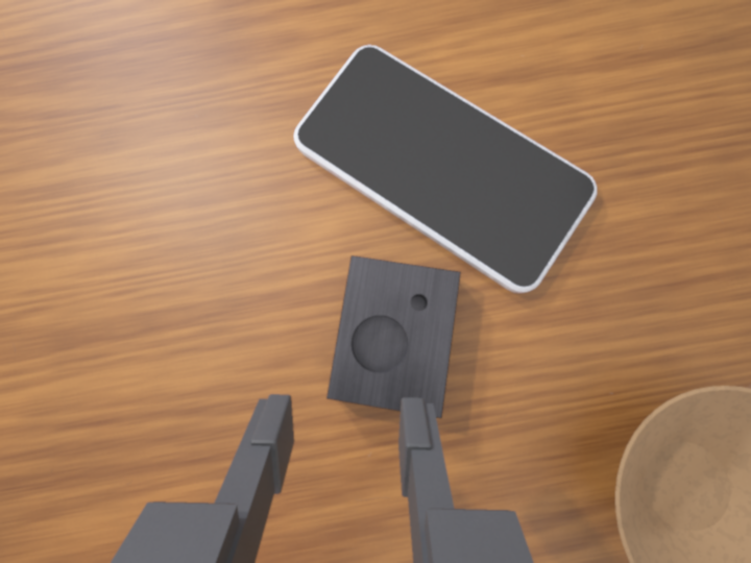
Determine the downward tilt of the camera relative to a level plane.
81°
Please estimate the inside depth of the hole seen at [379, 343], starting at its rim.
9 millimetres
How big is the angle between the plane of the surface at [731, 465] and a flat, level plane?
44°
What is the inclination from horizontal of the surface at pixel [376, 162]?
0°
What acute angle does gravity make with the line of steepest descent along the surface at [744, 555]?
46°
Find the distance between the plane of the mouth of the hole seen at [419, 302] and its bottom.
12 millimetres
